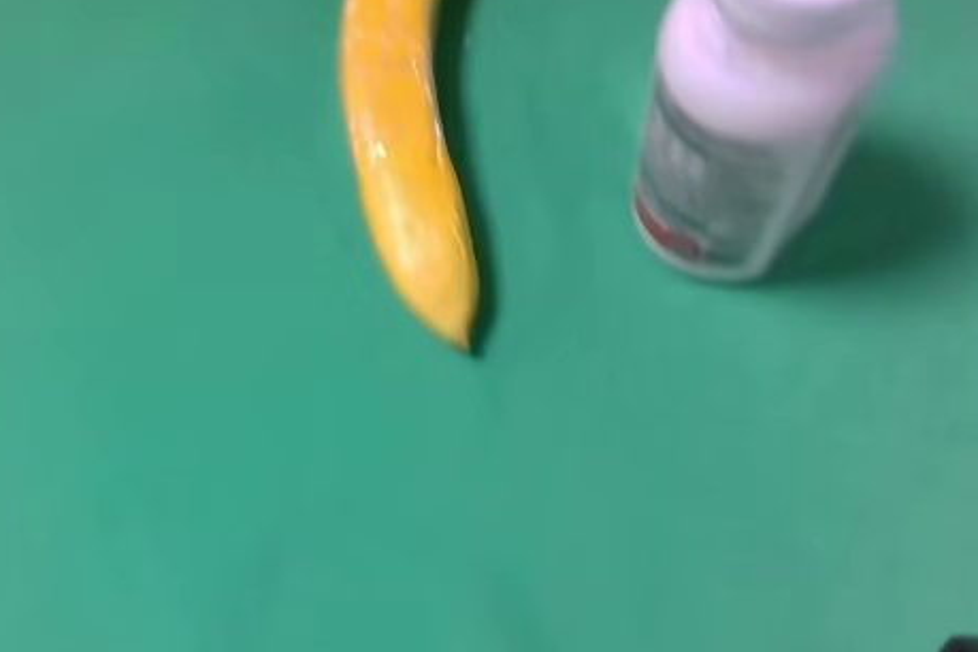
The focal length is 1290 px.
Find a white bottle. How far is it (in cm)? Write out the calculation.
Position in the image: (778, 24)
Endpoints: (658, 74), (859, 107)
Size in the image = √((859 - 658)² + (107 - 74)²) = 204 px
Real size ≈ 4.8 cm
Distance from the camera = focal length × real size / size in the image = 1290 × 4.8 / 204 = 30.4 cm
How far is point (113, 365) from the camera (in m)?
0.450
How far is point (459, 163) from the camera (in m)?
0.448
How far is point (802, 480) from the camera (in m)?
0.401
